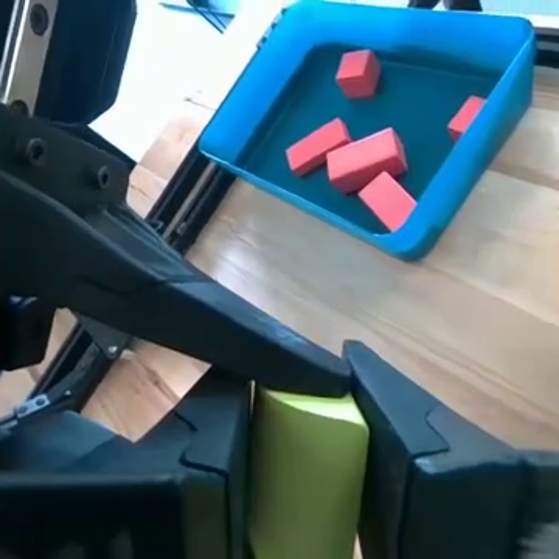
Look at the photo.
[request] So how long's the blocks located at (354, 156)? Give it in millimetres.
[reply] About 65 mm.
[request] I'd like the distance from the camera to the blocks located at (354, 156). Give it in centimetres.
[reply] About 43.4 cm.
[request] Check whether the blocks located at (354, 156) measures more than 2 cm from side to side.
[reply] Yes.
